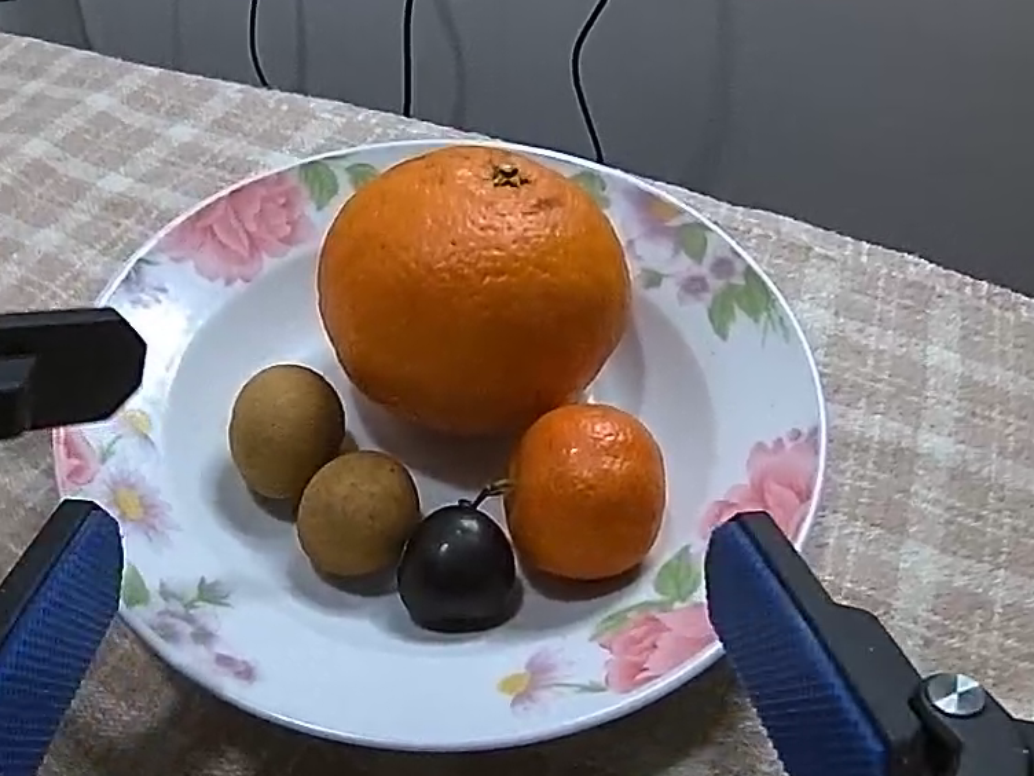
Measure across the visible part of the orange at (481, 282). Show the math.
Physical size ≈ 6.9 cm
Edge pixels: (341, 365), (601, 212)
Size in pixels = √((601 - 341)² + (365 - 212)²) = 302 px
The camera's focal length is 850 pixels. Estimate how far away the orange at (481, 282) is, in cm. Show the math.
Distance from the camera = focal length × physical size / size in pixels = 850 × 6.9 / 302 = 19.4 cm
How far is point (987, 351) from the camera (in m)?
0.23
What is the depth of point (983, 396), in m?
0.22
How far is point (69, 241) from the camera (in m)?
0.28
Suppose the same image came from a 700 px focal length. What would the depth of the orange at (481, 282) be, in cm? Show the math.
Distance from the camera = focal length × physical size / size in pixels = 700 × 6.9 / 302 = 16.0 cm
